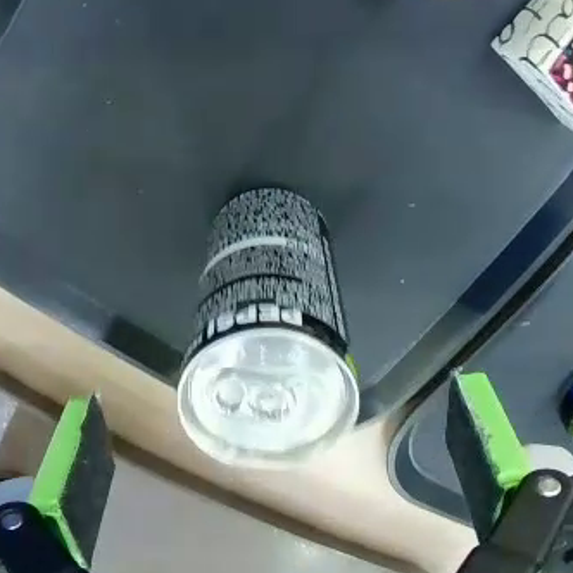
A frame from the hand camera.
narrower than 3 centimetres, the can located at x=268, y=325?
Nope.

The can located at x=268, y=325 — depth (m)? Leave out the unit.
0.161

